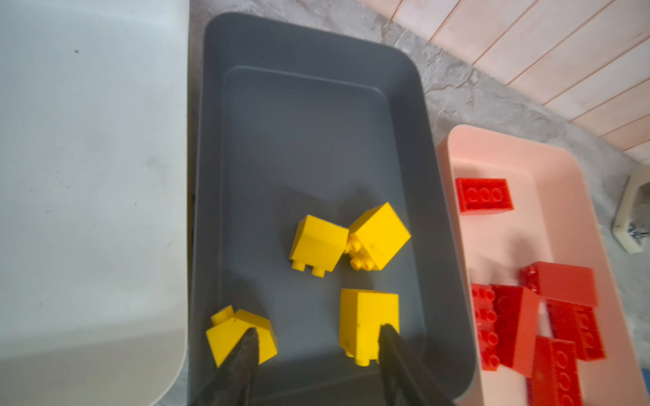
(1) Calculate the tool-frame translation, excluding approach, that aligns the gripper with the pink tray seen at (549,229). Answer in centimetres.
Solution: 27.8 centimetres right and 5.2 centimetres down
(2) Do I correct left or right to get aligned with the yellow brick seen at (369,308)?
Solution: right
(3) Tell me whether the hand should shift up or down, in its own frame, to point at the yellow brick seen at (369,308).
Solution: down
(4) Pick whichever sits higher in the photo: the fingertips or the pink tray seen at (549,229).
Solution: the pink tray seen at (549,229)
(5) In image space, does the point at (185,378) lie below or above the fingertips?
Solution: below
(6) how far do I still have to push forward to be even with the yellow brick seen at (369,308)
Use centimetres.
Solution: approximately 4.8 centimetres
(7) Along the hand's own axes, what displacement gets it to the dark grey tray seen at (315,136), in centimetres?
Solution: 0.1 centimetres left, 5.0 centimetres up and 15.7 centimetres forward
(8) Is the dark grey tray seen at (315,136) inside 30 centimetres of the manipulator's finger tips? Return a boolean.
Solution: true
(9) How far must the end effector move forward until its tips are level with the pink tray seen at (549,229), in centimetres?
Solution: approximately 16.7 centimetres
